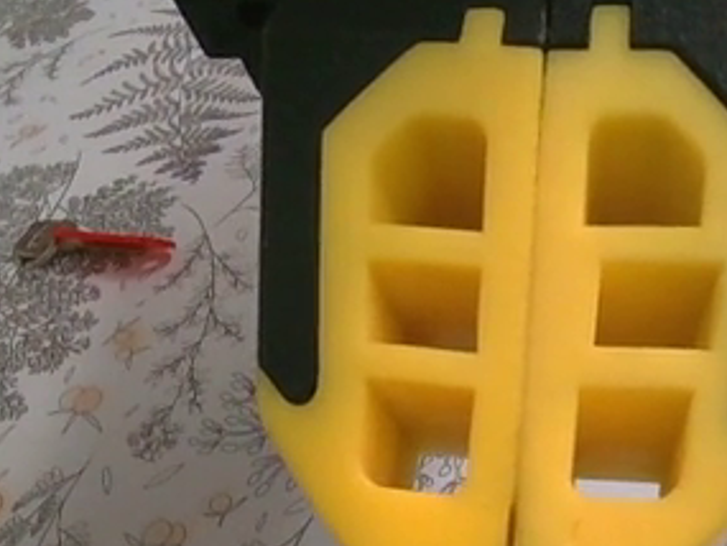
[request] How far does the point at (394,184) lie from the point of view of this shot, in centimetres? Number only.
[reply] 9.9
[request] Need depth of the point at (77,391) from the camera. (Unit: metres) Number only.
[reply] 0.350
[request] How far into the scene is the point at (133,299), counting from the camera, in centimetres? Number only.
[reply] 38.2
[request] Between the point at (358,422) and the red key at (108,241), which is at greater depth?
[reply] red key at (108,241)
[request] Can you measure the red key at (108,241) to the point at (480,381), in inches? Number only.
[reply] 12.8
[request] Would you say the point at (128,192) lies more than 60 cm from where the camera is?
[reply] No.
